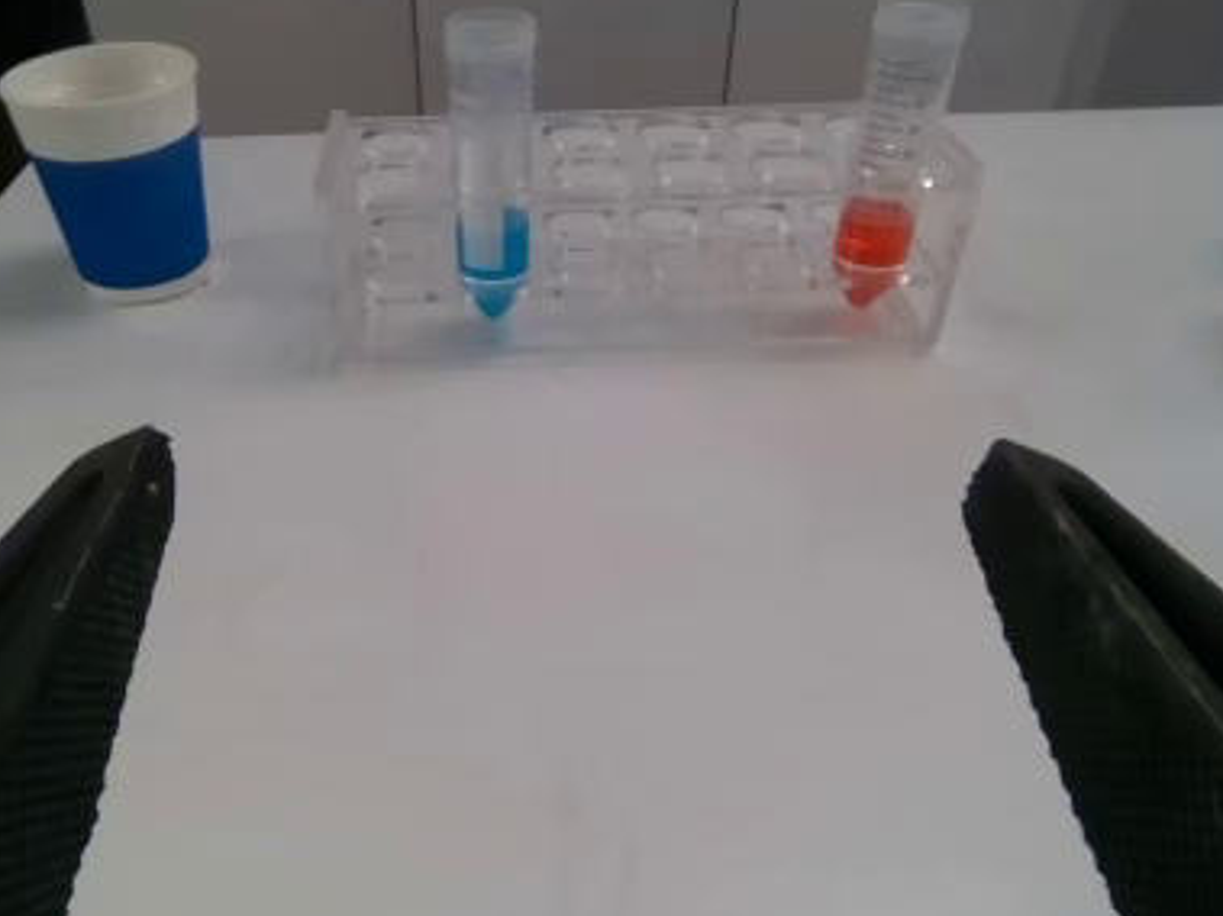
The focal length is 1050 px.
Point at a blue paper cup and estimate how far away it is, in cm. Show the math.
Location: (143, 230)
Edge pixels: (94, 47), (113, 301)
Size in pixels = sqrt((113 - 94)^2 + (301 - 47)^2) = 255 px
Real size: about 10.8 cm
Distance = focal length * real size / size in pixels = 1050 * 10.8 / 255 = 44.5 cm
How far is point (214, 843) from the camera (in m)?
0.256
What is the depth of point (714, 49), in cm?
132.3
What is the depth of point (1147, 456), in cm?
35.9
